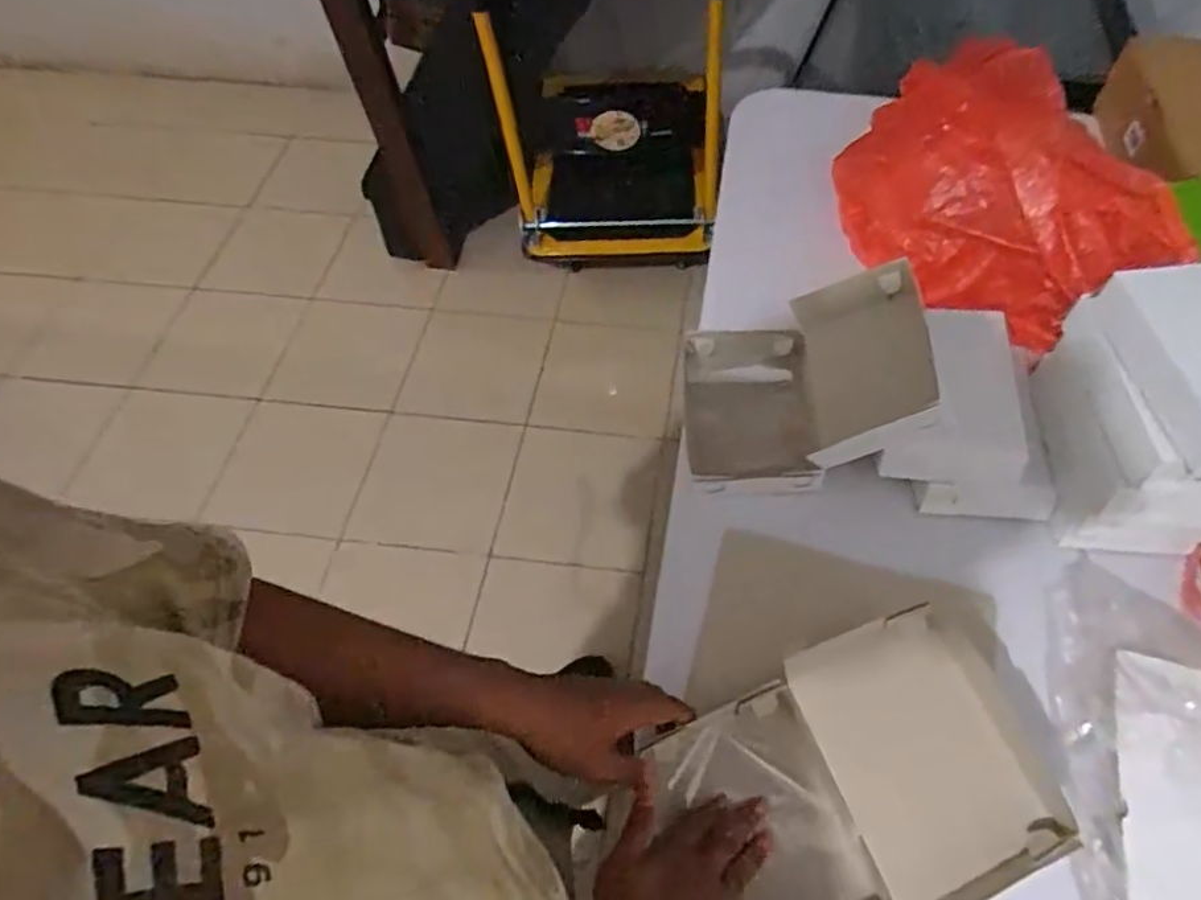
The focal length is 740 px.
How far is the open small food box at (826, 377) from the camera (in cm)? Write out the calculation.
Opposite edges: (682, 435), (932, 346)
True size ≈ 24.5 cm
Size in pixels = √((932 − 682)² + (435 − 346)²) = 265 px
Depth = focal length × true size / size in pixels = 740 × 24.5 / 265 = 68.4 cm
